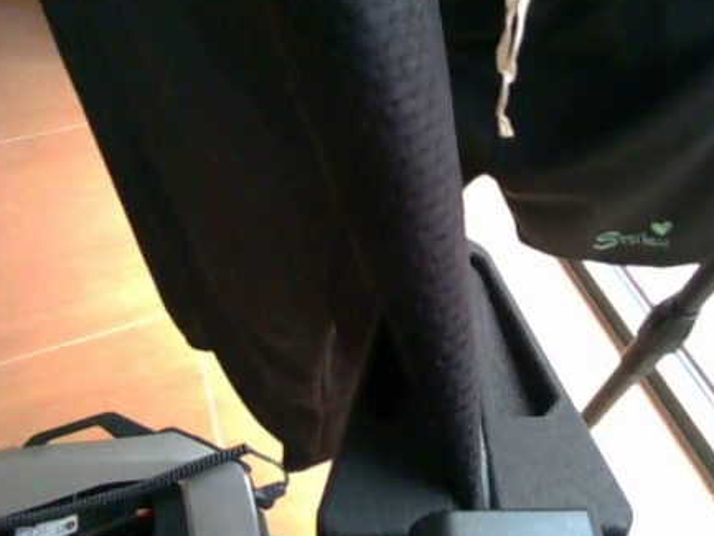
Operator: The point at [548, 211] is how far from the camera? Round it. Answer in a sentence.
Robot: The depth at the point at [548, 211] is 0.57 m.
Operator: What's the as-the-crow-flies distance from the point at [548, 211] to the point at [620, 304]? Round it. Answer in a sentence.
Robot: The point at [548, 211] and the point at [620, 304] sit about 0.75 m from each other.
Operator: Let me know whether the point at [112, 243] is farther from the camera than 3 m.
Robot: no
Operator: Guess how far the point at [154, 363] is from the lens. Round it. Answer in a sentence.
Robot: The picture puts the point at [154, 363] at a depth of 1.24 m.
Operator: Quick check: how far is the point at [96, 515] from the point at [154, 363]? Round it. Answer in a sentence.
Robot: The segment joining the point at [96, 515] and the point at [154, 363] has a length of 0.42 m.
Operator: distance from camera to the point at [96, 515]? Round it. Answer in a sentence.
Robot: The depth at the point at [96, 515] is 0.85 m.
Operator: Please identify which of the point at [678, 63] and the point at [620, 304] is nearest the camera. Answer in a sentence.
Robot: Depth-wise, of the point at [678, 63] and the point at [620, 304], the nearer is the point at [678, 63].
